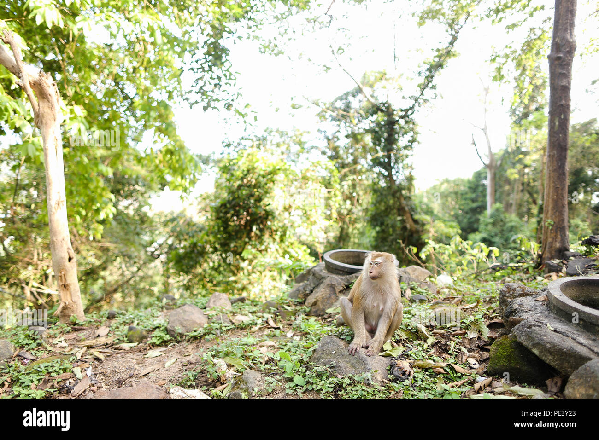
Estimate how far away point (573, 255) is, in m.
5.922
